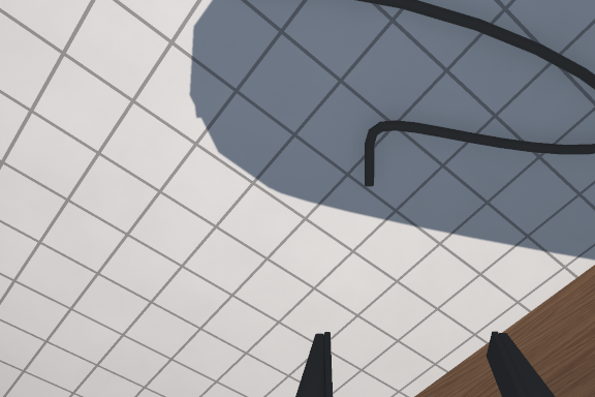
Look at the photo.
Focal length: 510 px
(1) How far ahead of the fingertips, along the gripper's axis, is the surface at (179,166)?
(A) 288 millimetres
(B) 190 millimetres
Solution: B
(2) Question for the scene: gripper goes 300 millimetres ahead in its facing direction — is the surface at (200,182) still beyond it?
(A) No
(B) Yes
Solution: A
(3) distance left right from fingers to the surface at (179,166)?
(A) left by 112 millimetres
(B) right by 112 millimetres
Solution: A
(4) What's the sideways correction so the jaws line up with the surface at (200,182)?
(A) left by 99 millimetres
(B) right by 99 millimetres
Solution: A
